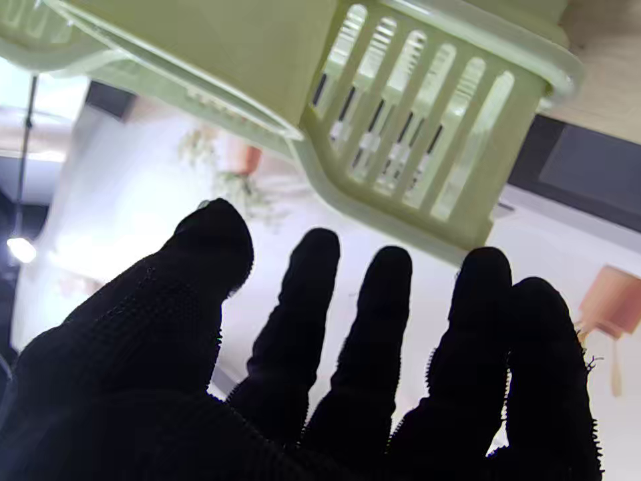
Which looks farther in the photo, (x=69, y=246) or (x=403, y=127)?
(x=69, y=246)

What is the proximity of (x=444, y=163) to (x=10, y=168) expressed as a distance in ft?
14.345

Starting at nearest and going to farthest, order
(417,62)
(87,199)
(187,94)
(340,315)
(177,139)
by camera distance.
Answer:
(417,62) < (187,94) < (340,315) < (177,139) < (87,199)

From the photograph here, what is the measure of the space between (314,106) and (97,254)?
1012 millimetres

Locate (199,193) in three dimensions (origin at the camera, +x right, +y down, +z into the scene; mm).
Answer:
(-290, -113, 896)

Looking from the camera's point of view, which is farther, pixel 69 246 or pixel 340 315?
pixel 69 246

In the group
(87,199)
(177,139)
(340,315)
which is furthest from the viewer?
(87,199)

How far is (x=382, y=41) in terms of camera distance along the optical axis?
0.753 ft

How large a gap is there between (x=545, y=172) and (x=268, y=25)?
53.3 centimetres

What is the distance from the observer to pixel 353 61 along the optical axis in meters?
0.231

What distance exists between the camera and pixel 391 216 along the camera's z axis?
23.5 cm

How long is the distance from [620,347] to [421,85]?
507 mm

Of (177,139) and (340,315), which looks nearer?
(340,315)

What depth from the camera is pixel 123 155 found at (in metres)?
0.978

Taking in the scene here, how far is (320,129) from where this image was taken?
0.236 meters

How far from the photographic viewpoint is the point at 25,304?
46.90 inches

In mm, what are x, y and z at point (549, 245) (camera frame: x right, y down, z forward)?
(359, 8, 555)

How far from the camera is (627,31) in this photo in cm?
24.4

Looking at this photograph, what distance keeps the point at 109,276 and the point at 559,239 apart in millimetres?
1067

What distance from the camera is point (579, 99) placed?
0.376m

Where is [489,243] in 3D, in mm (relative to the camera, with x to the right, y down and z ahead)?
(288, 5, 607)

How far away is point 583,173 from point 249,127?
49.0 cm

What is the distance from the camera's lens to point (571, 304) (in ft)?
1.755
